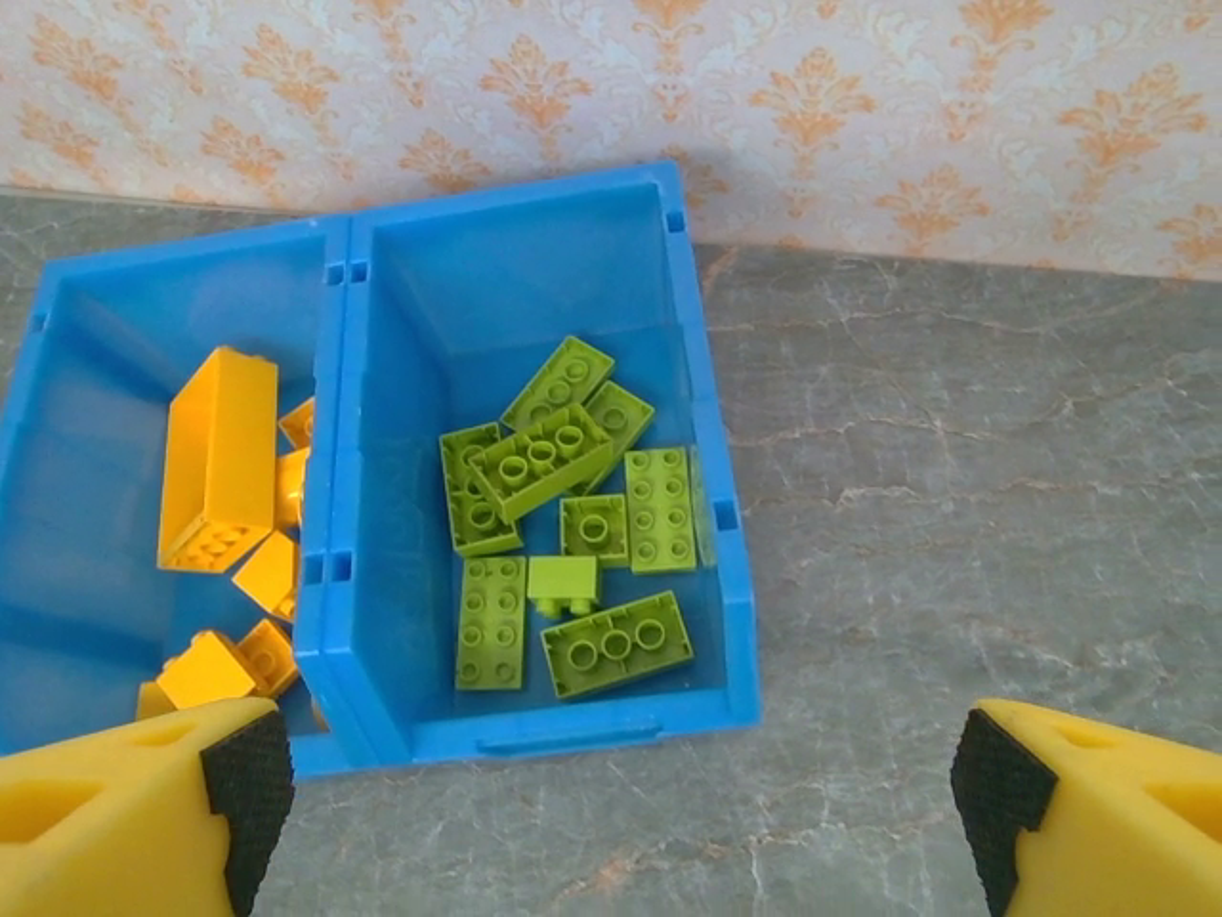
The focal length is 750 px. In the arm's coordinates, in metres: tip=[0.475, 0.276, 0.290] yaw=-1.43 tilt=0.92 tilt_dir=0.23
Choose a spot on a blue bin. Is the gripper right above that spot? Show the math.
Blue bin: at (344, 478)
Spot straight below the gripper: (696, 793)
Gap right in the picture ≈ -0.126 m
Gap up in the picture ≈ 0.109 m
Picture right, in the arm's axes = (cos(yaw), sin(yaw)) = (cos(-1.43), sin(-1.43)) = (0.140, -0.990)
Picture up, in the arm's axes = (-sin(yaw), cos(yaw)) = (0.990, 0.140)
Move = gap right · picture right + gap up · picture up = -0.126 · (0.140, -0.990) + 0.109 · (0.990, 0.140) = (0.090, 0.140) m
Target = tip + move = (0.475, 0.276) + (0.090, 0.140) = (0.565, 0.416) m
Length of the move = √(0.090² + 0.140²) = 0.166 m
Lined up (within 0.02 m)? 0.166 ≥ 0.02, so no
